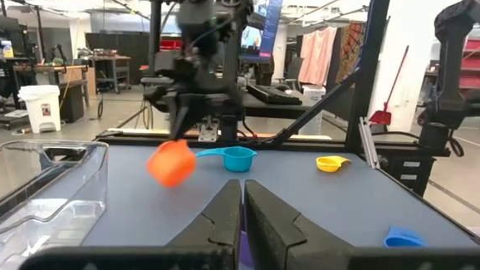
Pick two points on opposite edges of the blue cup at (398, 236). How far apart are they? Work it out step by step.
Real size ≈ 4.7 cm
Edge pixels: (386, 236), (419, 236)
Size in the image = 419 - 386 = 33 px
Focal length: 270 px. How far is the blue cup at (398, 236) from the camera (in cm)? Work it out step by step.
Distance from the camera = focal length × real size / size in the image = 270 × 4.7 / 33 = 38.5 cm
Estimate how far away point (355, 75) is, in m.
0.714
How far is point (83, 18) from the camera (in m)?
5.034
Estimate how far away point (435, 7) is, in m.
3.302
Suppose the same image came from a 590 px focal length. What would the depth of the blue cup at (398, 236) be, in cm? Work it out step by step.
Distance from the camera = focal length × real size / size in the image = 590 × 4.7 / 33 = 84.0 cm
